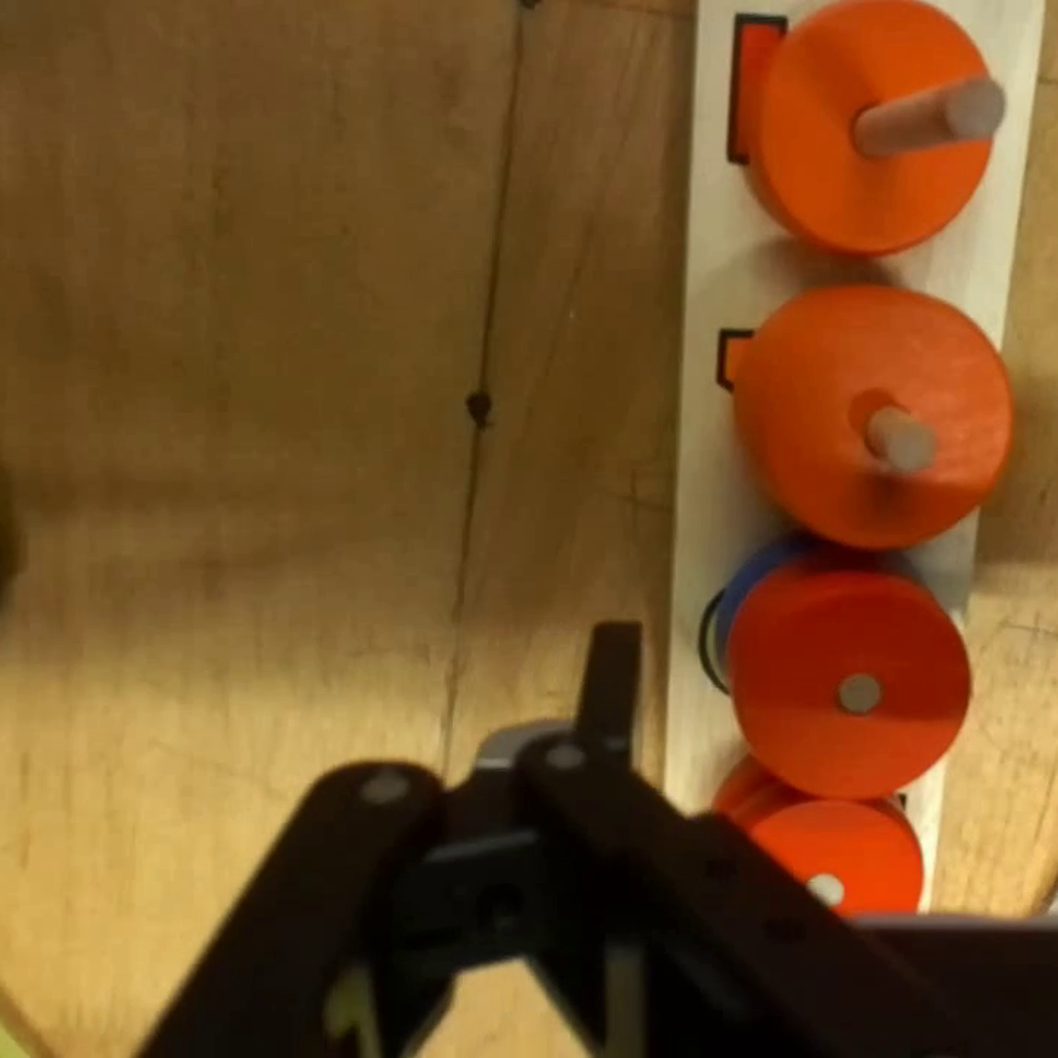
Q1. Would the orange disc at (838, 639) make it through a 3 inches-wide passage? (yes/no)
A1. yes

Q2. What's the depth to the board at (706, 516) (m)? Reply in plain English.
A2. The board at (706, 516) has a depth from the camera of 0.187 metres.

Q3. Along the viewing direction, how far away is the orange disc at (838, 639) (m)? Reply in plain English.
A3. Along the camera's viewing axis, the orange disc at (838, 639) is 0.159 metres out.

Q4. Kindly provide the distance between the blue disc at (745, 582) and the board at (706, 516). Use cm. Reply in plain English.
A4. The blue disc at (745, 582) and the board at (706, 516) sit about 1.5 centimetres from each other.

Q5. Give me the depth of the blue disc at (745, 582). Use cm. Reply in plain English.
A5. The blue disc at (745, 582) sits 18.0 centimetres from the camera.

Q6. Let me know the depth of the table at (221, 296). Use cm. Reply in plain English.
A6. From the lens, the table at (221, 296) is about 17.7 centimetres away.

